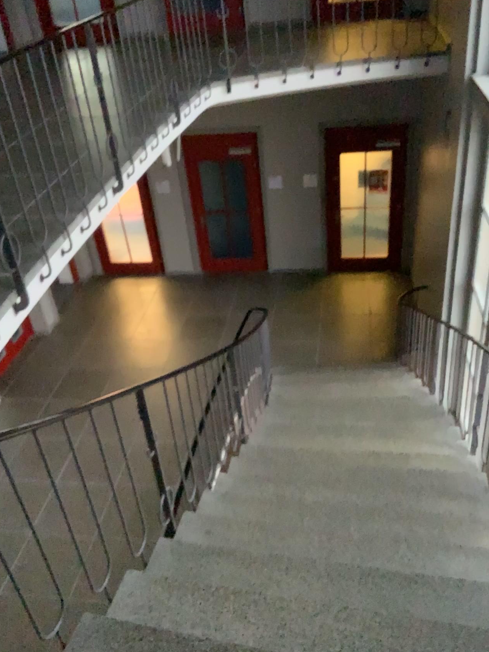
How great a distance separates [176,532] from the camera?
294 centimetres

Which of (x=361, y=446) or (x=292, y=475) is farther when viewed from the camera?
(x=361, y=446)

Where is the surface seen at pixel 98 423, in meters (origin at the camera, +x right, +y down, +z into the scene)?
(-0.54, 0.36, 2.30)

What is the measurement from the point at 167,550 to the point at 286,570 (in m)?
0.53

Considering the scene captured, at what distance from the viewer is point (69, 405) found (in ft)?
7.06

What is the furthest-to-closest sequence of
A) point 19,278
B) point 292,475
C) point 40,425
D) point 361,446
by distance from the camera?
1. point 361,446
2. point 292,475
3. point 19,278
4. point 40,425

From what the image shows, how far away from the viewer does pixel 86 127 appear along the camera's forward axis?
361cm

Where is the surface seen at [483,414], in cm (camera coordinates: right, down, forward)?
(149, 55, 386)

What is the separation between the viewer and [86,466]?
2.21 meters

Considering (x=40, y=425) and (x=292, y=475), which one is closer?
(x=40, y=425)

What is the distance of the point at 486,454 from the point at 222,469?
1632mm

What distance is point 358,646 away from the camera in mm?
2178

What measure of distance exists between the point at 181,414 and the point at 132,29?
8.60ft

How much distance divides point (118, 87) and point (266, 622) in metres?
3.27

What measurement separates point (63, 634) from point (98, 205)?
8.46ft

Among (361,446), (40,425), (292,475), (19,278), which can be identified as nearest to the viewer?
(40,425)

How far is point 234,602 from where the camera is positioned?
2.40 metres

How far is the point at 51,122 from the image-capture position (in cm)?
314

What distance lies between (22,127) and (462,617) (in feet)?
9.14

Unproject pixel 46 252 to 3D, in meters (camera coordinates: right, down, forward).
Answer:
(-1.00, -0.37, 3.13)

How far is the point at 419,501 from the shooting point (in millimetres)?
3487

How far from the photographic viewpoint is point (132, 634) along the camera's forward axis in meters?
2.16
